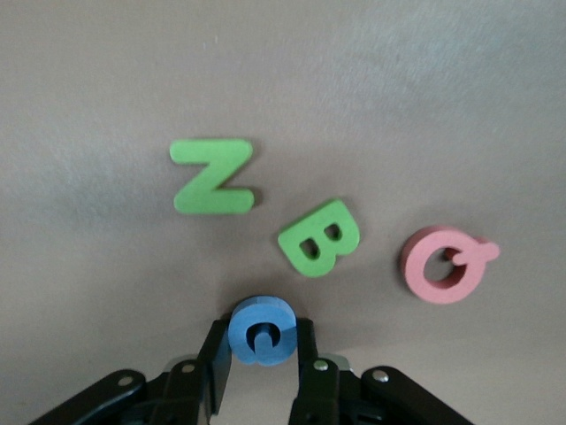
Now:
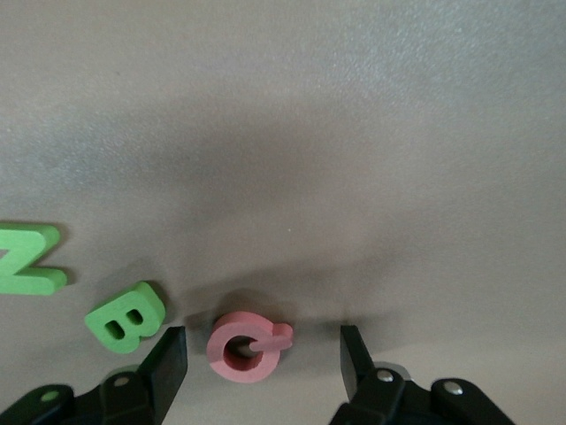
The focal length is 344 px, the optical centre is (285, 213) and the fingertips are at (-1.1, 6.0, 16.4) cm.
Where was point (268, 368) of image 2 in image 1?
[471, 284]
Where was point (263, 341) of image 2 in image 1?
[468, 251]
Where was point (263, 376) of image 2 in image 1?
[464, 294]
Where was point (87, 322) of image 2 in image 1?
[280, 242]
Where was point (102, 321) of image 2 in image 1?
[297, 240]
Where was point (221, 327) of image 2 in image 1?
[423, 238]
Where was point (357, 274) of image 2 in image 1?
out of view
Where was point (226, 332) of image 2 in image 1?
[430, 243]
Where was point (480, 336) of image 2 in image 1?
out of view
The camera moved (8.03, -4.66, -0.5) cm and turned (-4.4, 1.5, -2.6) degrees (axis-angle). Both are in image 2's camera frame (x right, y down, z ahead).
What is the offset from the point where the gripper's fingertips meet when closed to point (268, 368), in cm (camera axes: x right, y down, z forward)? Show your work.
In image 1: (471, 284)
Lens distortion: small
With the camera's turn undone = (471, 284) rotated by (4.4, -1.5, 2.6) degrees = (454, 264)
Parallax in x = 454 - 268 = 186 px
Pixels from centre = 454 - 285 = 169 px
Depth = (focal length · move right - pixels from centre · move ahead) / parallax = (344 · 8.03 - 169 · (-0.5)) / 186 = (2762.32 - (-84.5)) / 186 = 2846.82 / 186 = 15.3 cm
Right of the camera = (x - centre x) · depth / focal length = (268 - 285) · 15.3 / 344 = -0.8 cm
Down from the camera = (y - centre y) · depth / focal length = (368 - 213) · 15.3 / 344 = 6.9 cm
From the fingertips = (right, down, depth) - fingertips = (-0.8, 6.9, 15.3) - (-1.1, 6.0, 16.4) = (0.3, 0.9, -1.1) cm
Between the fingers? yes
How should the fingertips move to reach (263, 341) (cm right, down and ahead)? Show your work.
In image 1: (468, 251)
Lens distortion: small
With the camera's turn undone = (468, 251) rotated by (4.4, -1.5, 2.6) degrees = (454, 232)
Parallax in x = 454 - 263 = 191 px
Pixels from centre = 454 - 285 = 169 px
Depth = (focal length · move right - pixels from centre · move ahead) / parallax = (344 · 8.03 - 169 · (-0.5)) / 191 = (2762.32 - (-84.5)) / 191 = 2846.82 / 191 = 14.9 cm
Right of the camera = (x - centre x) · depth / focal length = (263 - 285) · 14.9 / 344 = -1.0 cm
Down from the camera = (y - centre y) · depth / focal length = (341 - 213) · 14.9 / 344 = 5.5 cm
From the fingertips = (right, down, depth) - fingertips = (-1.0, 5.5, 14.9) - (-1.1, 6.0, 16.4) = (0.1, -0.5, -1.5) cm
Between the fingers? yes
